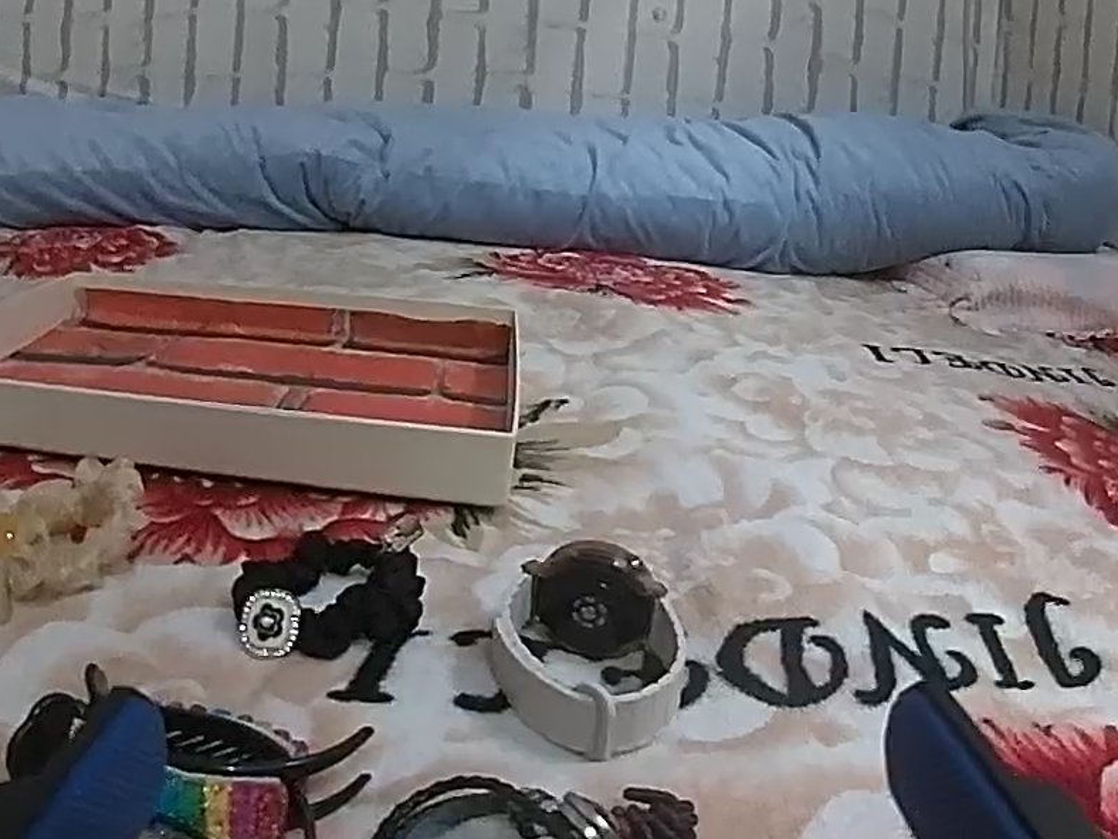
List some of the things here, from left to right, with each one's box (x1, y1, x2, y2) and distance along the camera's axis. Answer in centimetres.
black braided bracelet: [233, 532, 424, 703]; 28.2 cm
white wristwatch: [488, 541, 687, 760]; 28.7 cm

